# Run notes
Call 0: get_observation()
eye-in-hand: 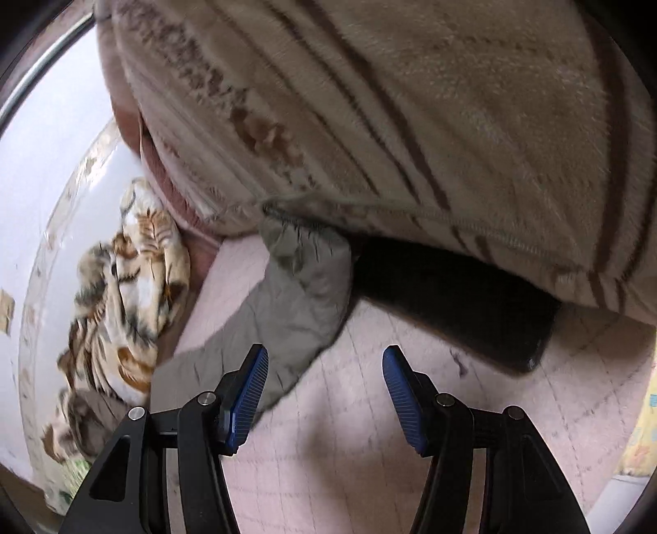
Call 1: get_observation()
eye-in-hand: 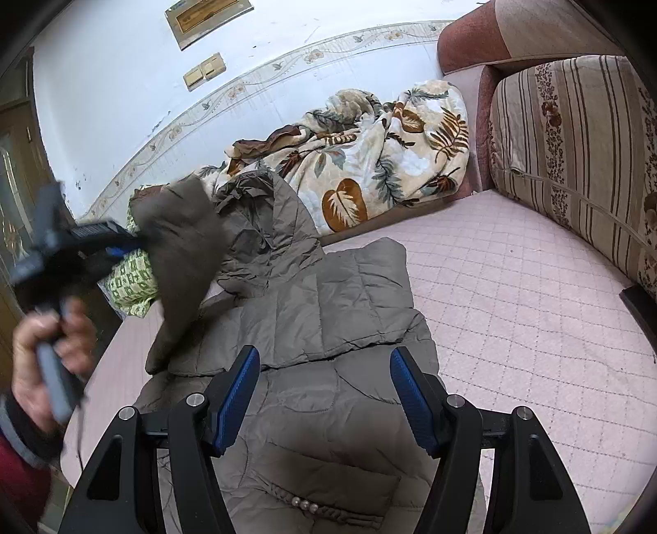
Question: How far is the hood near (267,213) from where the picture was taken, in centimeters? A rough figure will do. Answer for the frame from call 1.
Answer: 56 cm

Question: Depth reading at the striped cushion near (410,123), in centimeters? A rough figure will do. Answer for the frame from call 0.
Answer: 7 cm

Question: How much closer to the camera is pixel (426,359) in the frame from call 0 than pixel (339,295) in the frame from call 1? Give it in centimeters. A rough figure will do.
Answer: 19 cm

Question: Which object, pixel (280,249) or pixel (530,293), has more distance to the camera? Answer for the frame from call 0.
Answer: pixel (280,249)

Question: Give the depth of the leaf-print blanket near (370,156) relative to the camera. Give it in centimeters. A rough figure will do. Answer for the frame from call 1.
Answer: 54 cm

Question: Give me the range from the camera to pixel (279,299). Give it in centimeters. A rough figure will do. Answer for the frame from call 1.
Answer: 41 cm

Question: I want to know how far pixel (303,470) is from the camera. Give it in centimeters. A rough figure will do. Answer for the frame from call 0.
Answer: 16 cm

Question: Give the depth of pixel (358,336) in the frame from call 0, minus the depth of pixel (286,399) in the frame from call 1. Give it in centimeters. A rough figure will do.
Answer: -7 cm

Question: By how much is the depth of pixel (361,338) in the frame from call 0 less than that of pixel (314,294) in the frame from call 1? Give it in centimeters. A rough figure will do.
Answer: 19 cm

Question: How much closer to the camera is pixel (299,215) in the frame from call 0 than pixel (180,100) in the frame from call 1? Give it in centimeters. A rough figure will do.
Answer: 46 cm

